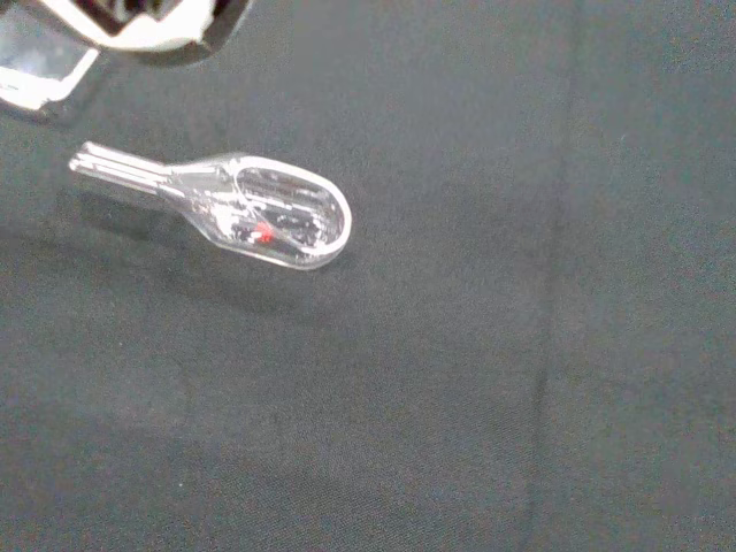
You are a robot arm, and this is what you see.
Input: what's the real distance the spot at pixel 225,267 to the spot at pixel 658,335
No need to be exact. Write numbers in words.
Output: Seventeen centimetres
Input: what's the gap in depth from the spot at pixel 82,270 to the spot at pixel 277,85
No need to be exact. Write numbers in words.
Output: Six centimetres
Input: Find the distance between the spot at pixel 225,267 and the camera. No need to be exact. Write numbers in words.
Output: Twenty-seven centimetres
